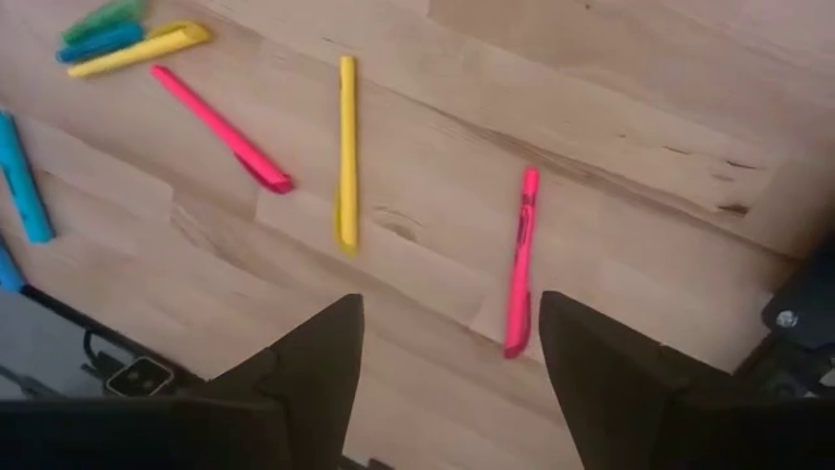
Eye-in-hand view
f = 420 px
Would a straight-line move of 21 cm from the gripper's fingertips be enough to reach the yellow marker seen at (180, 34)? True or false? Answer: False
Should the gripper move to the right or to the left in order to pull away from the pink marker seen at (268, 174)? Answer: Right
